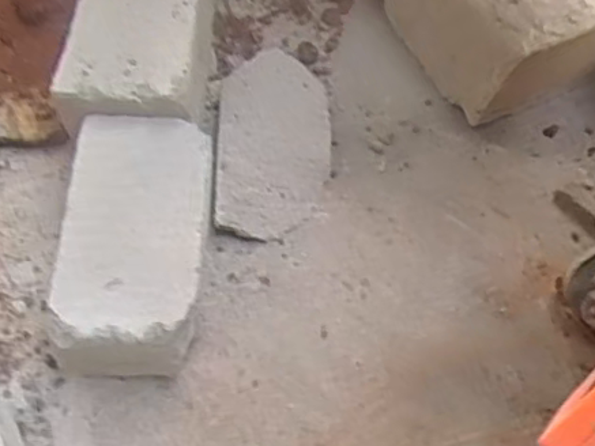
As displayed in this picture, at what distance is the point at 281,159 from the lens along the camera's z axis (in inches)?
26.78

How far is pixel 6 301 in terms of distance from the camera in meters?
0.624

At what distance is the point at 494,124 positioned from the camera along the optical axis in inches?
28.85

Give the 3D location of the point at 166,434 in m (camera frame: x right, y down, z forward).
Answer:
(-0.098, 0.159, 0.579)

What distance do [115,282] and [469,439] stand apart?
29.1 cm

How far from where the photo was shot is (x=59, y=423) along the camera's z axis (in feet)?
1.899

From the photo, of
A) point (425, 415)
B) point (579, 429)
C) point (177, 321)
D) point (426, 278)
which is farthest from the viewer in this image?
point (426, 278)

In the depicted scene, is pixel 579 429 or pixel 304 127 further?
pixel 304 127

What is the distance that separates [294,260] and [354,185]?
0.300 feet

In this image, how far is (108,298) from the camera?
1.781ft

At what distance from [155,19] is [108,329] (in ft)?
0.879

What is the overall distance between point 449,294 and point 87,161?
31.8 cm

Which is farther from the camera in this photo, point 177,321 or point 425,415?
point 425,415

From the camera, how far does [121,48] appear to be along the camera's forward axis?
0.621 meters

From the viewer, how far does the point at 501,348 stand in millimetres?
627

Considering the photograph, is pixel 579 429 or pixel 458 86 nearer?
pixel 579 429

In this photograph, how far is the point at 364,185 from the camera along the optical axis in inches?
27.24

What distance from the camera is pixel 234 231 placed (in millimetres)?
656

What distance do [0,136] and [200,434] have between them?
1.062ft

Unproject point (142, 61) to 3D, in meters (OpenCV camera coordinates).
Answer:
(-0.125, -0.130, 0.617)

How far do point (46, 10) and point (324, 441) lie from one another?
0.503 meters

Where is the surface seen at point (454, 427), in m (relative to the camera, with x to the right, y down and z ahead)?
(0.120, 0.157, 0.592)

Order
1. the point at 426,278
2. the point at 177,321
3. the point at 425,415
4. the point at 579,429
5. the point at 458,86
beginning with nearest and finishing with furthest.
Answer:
the point at 579,429, the point at 177,321, the point at 425,415, the point at 426,278, the point at 458,86
